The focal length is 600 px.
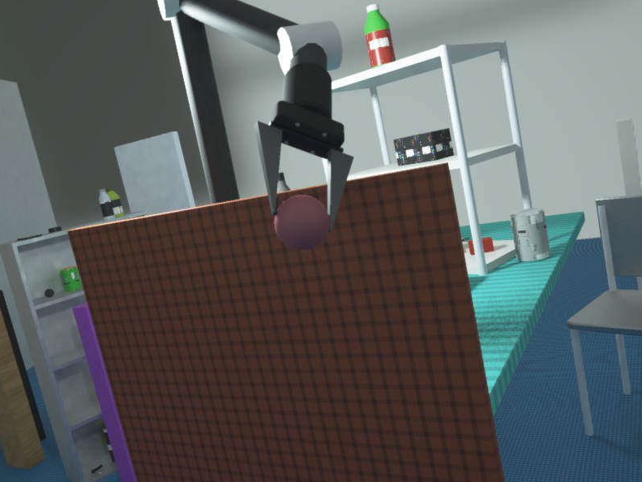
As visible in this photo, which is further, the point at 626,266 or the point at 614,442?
the point at 626,266

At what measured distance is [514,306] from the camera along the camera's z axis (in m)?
1.067

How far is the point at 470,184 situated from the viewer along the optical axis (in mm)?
1285

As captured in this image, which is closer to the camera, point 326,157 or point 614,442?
point 326,157

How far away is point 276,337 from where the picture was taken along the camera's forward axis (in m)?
0.818

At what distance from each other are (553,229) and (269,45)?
1.098 m

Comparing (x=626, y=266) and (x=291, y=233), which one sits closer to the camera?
(x=291, y=233)

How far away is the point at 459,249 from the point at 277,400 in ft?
1.145

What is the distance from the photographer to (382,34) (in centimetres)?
147.1

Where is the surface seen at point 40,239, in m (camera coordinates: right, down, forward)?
(-1.234, -0.005, 2.640)

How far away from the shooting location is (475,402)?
2.298 ft

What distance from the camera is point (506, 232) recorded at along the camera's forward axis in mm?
1720

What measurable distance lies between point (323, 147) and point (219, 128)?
0.334 meters

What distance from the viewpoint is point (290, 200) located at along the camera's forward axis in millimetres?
604

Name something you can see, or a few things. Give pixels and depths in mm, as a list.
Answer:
- bottle [378, 38]: 1472 mm
- can [530, 234]: 1322 mm
- ball [301, 222]: 590 mm
- box [424, 147]: 1461 mm

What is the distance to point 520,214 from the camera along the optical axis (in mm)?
1327

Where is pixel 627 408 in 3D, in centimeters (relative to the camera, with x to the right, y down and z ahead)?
(125.1, 68.3, 244.6)

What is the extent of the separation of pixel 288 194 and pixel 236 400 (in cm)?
32.9
